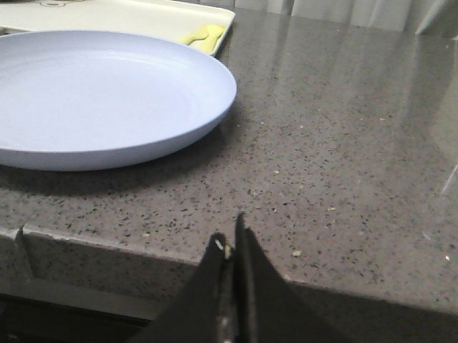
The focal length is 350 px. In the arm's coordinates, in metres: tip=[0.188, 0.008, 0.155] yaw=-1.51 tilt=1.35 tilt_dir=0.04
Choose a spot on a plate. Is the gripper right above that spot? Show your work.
Plate: at (93, 100)
Spot straight below the gripper: (225, 342)
Gap right in the picture ≈ -0.112 m
Gap up in the picture ≈ 0.195 m
Picture right, in the arm's axes = (cos(yaw), sin(yaw)) = (cos(-1.51), sin(-1.51)) = (0.061, -0.998)
Picture up, in the arm's axes = (-sin(yaw), cos(yaw)) = (0.998, 0.061)
Move = gap right × picture right + gap up × picture up = -0.112 × (0.061, -0.998) + 0.195 × (0.998, 0.061) = (0.188, 0.124) m
Goal = tip + move = (0.188, 0.008) + (0.188, 0.124) = (0.376, 0.132) m
Length of the move = √(0.188² + 0.124²) = 0.225 m
Lined up (within 0.02 m)? 0.225 ≥ 0.02, so no
